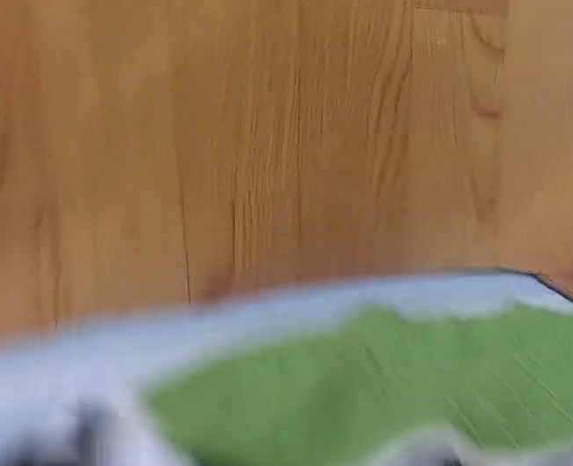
**Question:** Depth to point x=82, y=381, please. [cm]
**Answer:** Roughly 36.4 centimetres.

**Question:** Looking at this photo, would you say point x=439, y=372 is nearer to the camera than point x=472, y=221? Answer yes or no.
**Answer:** Yes.

**Question:** Give me the range from the camera to point x=376, y=384. [cm]
**Answer:** Roughly 35.1 centimetres.

**Question:** which is nearer, point x=90, y=361 or point x=196, y=269
**Answer:** Point x=90, y=361.

